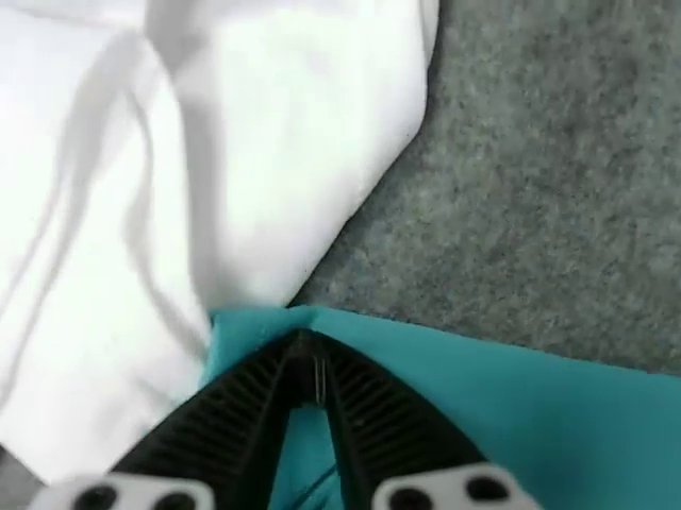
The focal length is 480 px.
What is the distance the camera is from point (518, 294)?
0.116 m

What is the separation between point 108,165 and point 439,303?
83mm

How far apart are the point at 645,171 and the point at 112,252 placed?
124 millimetres

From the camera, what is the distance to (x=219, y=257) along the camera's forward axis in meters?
0.111

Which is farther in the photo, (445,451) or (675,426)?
(675,426)

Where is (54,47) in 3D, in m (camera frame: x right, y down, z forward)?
(-0.060, -0.045, 0.107)

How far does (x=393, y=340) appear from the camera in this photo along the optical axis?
0.116 m

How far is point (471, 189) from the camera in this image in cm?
11.4

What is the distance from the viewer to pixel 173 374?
0.369ft

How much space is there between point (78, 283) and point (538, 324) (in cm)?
10.8

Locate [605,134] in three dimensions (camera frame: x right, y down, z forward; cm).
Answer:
(6.4, -2.7, 11.2)

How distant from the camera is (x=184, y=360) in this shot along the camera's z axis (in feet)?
0.367

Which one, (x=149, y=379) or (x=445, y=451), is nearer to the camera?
(x=445, y=451)

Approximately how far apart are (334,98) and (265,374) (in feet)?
0.208

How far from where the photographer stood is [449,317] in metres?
0.117

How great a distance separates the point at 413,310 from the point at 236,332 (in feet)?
0.139

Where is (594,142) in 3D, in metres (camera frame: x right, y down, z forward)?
(0.061, -0.025, 0.113)

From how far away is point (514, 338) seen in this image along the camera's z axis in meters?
0.117

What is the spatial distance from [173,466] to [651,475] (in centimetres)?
11.0

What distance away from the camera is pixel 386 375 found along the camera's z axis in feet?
0.350
